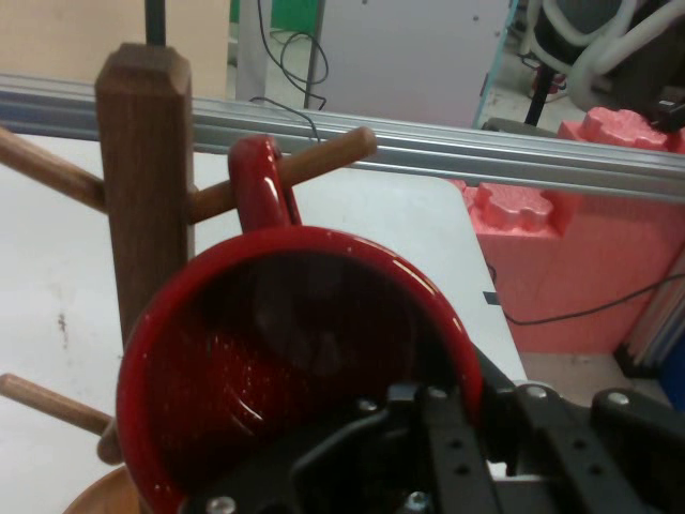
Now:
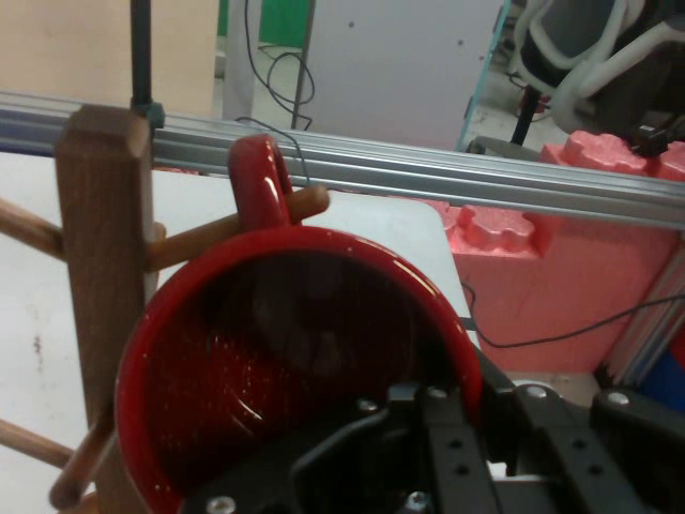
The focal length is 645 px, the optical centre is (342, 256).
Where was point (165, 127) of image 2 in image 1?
hidden
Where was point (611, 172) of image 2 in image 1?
[631, 148]
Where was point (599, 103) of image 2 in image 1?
[616, 79]
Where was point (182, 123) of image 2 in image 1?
[196, 104]
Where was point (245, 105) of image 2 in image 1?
[259, 85]
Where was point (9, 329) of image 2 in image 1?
[33, 307]
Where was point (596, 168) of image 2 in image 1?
[616, 144]
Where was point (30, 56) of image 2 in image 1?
[43, 40]
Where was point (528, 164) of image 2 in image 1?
[546, 140]
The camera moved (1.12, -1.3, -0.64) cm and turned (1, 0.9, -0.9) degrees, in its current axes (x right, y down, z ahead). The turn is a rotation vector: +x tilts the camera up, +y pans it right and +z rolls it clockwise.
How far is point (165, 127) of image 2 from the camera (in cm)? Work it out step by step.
Match in image 1: hidden, so can't triangulate
Depth ≈ 92.0 cm
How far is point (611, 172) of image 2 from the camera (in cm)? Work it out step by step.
Match in image 1: (631, 148)
Lens distortion: small
With the camera's turn undone = (631, 148) rotated by (-1, -0.9, 0.9) degrees = (620, 165)
Parallax in x = 620 - 611 = 9 px, too small to triangulate
Depth ≈ 108.3 cm
